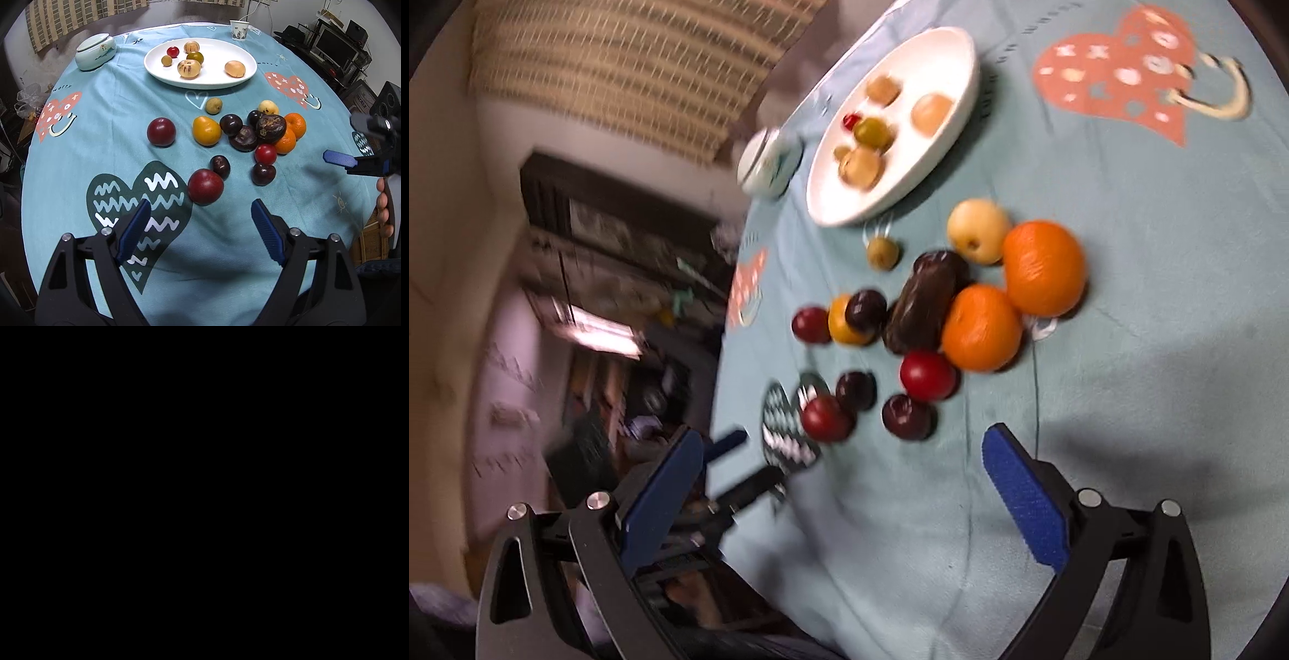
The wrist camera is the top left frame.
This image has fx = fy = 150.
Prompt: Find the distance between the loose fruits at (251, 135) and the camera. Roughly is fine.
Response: The camera is 21 cm from the loose fruits at (251, 135).

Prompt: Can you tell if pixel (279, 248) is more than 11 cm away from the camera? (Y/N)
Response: N

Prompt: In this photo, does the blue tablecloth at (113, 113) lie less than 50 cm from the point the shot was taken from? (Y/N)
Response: Y

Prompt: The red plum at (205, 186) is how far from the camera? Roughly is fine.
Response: 16 cm or so.

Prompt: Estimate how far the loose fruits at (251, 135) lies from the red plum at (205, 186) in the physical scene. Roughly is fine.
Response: About 10 cm, straight-line.

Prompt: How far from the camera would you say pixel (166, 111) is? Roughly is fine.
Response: Pixel (166, 111) sits about 23 cm away.

